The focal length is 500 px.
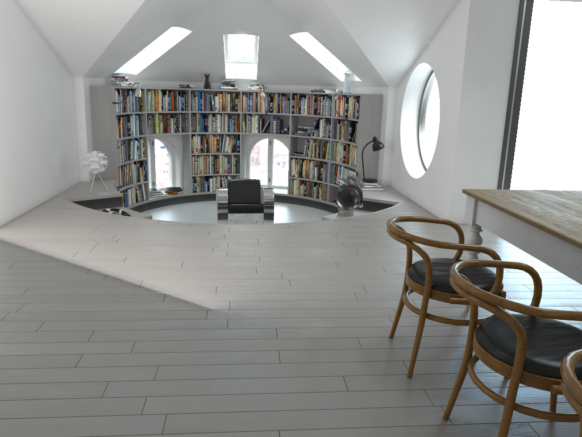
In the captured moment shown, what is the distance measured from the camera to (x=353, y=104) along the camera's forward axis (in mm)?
8037

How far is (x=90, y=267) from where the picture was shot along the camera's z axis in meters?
3.87

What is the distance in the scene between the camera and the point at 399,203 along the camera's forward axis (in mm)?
6493

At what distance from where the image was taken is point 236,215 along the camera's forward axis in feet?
23.9

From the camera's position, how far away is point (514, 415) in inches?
87.9

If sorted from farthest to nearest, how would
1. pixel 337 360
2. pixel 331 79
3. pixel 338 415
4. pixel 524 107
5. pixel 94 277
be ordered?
pixel 524 107 > pixel 331 79 > pixel 94 277 > pixel 337 360 > pixel 338 415

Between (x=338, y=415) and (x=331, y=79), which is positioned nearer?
(x=338, y=415)

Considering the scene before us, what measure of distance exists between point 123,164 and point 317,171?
3.32 m

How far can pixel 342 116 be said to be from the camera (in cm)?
817

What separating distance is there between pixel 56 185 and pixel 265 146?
26947mm

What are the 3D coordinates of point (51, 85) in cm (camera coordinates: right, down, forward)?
(-294, -145, 617)

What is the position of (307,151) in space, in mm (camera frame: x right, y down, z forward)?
(293, -935, 9119)

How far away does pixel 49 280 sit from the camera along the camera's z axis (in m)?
3.59

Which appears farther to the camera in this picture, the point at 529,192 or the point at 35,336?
the point at 529,192

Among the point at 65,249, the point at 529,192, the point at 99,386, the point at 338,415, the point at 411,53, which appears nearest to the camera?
the point at 338,415

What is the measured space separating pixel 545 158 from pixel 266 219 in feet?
17.4

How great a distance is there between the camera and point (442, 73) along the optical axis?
572 centimetres

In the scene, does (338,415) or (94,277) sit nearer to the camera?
(338,415)

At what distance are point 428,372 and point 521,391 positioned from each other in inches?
17.1

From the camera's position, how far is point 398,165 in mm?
7307

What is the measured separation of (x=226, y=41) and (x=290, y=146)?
2143 millimetres

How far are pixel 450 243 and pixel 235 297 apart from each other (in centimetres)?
161

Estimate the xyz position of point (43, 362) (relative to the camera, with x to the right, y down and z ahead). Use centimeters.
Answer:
(-125, 80, 254)
